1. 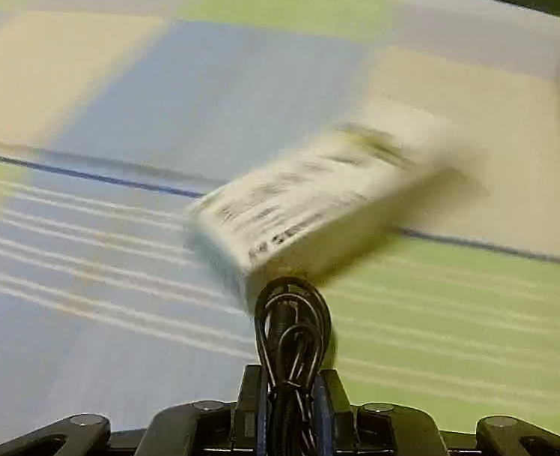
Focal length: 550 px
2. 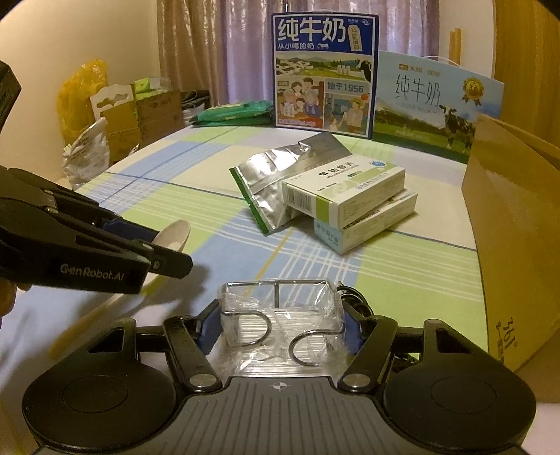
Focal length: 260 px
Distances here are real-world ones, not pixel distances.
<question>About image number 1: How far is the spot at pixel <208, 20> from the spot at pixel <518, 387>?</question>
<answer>316 mm</answer>
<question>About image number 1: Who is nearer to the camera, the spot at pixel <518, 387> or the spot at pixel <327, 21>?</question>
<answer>The spot at pixel <518, 387></answer>
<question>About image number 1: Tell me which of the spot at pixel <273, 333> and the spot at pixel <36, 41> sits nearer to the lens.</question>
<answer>The spot at pixel <273, 333></answer>
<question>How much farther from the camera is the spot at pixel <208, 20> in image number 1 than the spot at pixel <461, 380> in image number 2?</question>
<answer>331 mm</answer>
